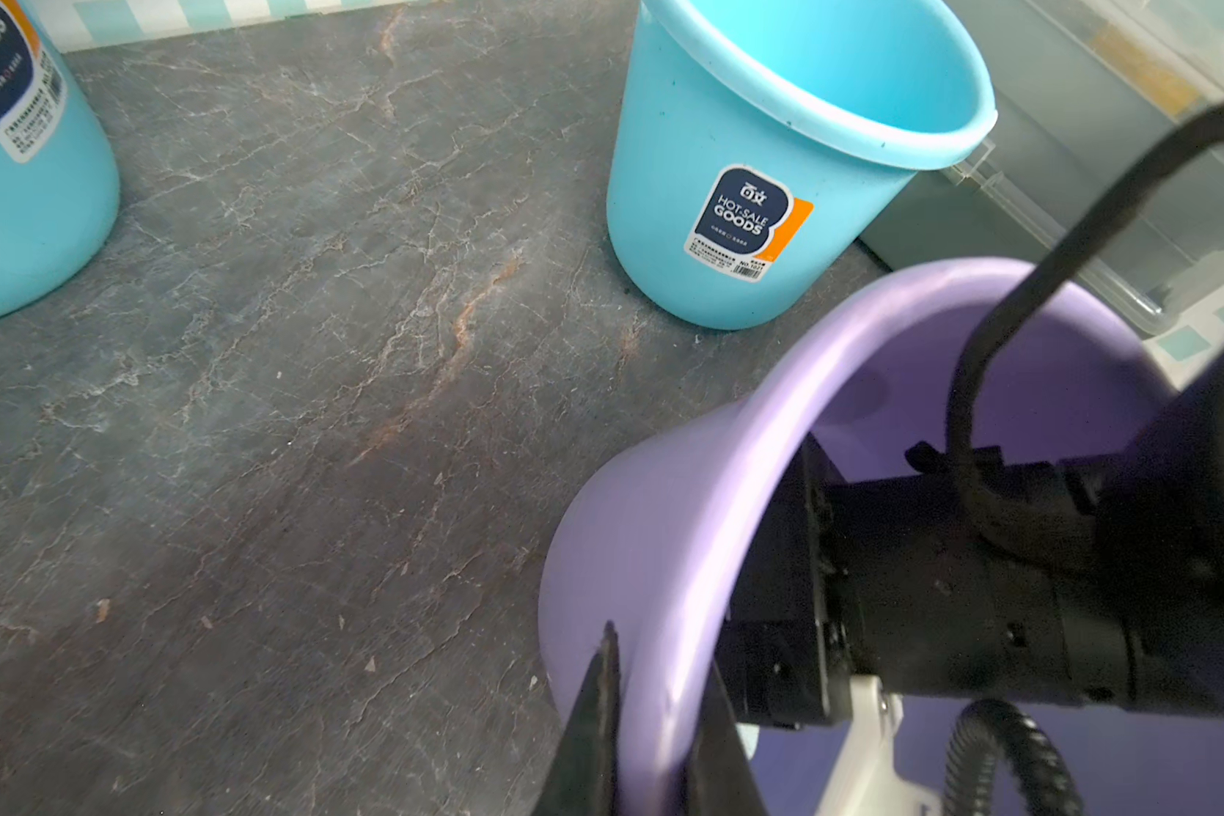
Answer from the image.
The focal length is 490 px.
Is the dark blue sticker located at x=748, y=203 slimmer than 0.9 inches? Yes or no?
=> No.
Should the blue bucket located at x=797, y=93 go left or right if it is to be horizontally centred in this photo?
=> left
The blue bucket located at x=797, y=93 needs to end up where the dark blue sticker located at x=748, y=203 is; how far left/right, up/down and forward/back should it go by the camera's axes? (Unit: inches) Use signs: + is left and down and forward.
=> [0.3, 0.8, 2.3]
